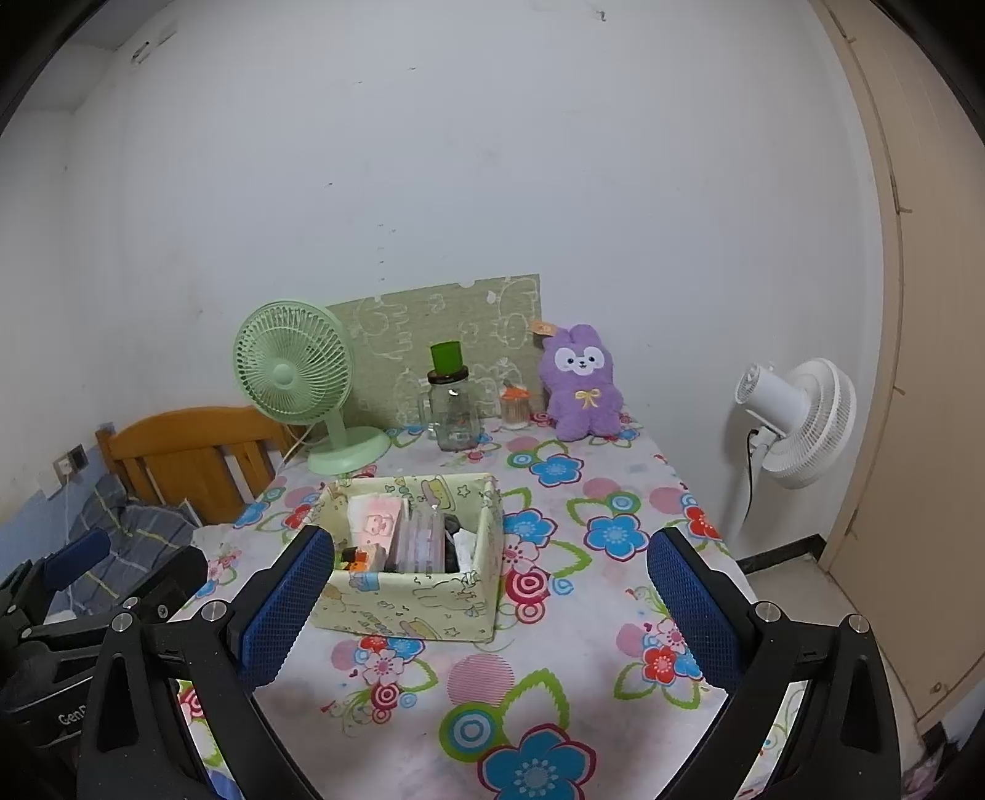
(1) To put the white fan dead centre, is aiming the camera a bit more to the right the correct fix?
Solution: Yes.
(2) A horizontal scan of the image sees the purple plush rabbit before the white fan. At which edge, left or right, does the scan finish?
Solution: Right.
